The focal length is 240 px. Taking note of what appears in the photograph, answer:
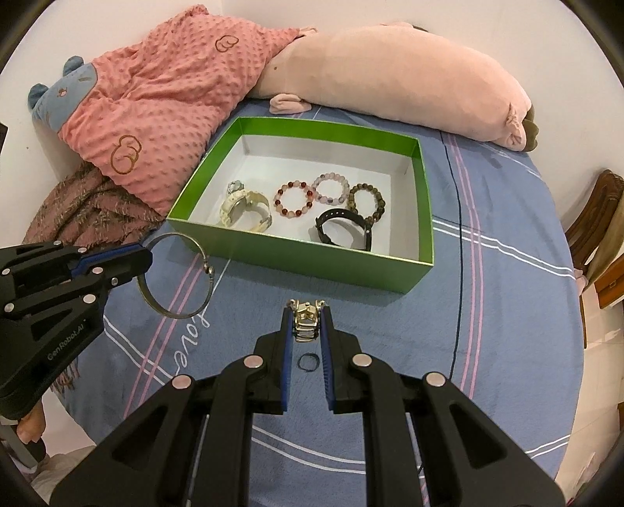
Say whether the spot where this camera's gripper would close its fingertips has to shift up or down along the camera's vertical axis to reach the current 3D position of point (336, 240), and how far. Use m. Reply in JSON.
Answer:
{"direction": "up", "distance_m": 0.054}

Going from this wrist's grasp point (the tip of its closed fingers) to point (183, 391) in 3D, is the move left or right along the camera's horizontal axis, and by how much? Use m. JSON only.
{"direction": "left", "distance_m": 0.041}

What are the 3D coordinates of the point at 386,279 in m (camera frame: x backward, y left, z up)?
(-0.237, -0.080, -0.026)

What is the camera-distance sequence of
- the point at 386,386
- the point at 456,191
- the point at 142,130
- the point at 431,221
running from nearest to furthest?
1. the point at 386,386
2. the point at 431,221
3. the point at 142,130
4. the point at 456,191

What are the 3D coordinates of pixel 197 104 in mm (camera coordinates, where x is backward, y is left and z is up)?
(-361, 213, 290)

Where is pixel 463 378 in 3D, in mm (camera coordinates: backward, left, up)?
(-204, -176, -141)

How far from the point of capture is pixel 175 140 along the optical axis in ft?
0.992

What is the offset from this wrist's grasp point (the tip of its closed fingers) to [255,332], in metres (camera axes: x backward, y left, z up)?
(-0.112, 0.057, -0.046)

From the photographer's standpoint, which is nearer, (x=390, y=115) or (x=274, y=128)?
(x=274, y=128)

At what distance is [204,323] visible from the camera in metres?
0.245

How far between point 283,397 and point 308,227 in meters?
0.248

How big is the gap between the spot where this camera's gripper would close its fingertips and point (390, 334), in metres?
0.147

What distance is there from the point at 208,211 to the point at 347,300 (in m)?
0.217

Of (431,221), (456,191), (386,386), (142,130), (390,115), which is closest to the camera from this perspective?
(386,386)

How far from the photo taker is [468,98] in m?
0.313

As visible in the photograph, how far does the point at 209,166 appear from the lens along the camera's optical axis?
28.4 centimetres

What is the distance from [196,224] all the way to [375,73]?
0.413 m

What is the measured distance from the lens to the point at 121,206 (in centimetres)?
26.9

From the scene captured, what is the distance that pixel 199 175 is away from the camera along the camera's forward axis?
0.880 ft

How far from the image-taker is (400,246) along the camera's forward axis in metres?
0.282

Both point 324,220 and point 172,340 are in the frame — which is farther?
point 324,220

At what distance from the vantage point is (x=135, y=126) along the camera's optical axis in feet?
0.799

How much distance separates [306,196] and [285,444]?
0.305 meters

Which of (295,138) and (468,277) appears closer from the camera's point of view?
(468,277)

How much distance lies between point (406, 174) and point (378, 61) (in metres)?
0.245

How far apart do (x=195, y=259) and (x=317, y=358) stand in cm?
19.1

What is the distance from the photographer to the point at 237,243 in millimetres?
239
